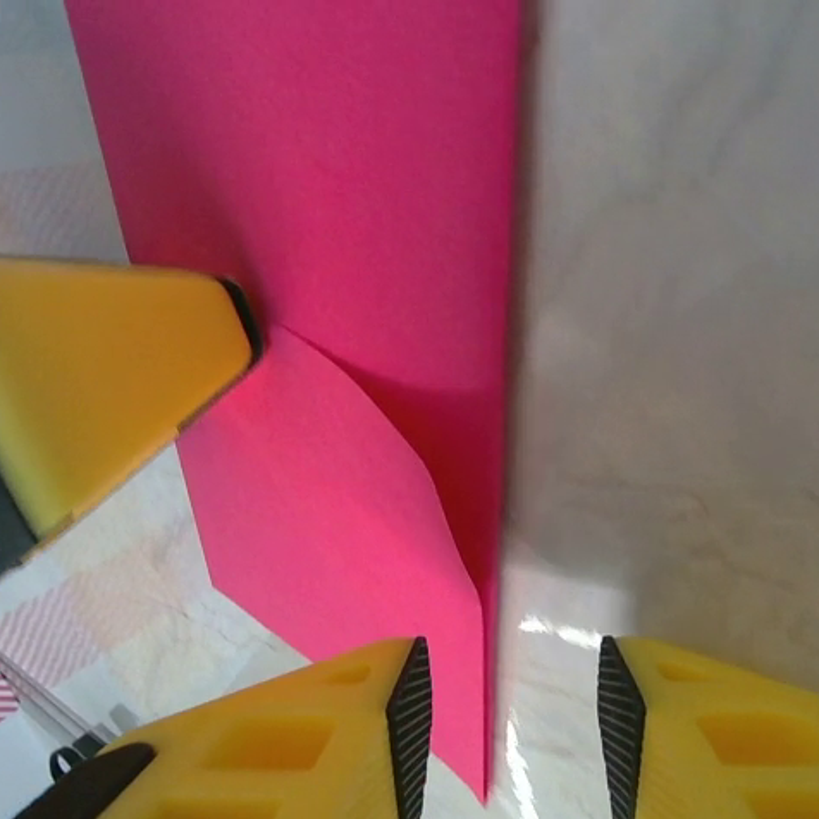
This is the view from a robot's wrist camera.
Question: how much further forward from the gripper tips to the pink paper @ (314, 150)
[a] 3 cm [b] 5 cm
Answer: a

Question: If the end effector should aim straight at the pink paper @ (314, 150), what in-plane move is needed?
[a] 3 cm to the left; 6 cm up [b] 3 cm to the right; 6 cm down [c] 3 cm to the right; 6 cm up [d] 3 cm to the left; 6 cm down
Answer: a

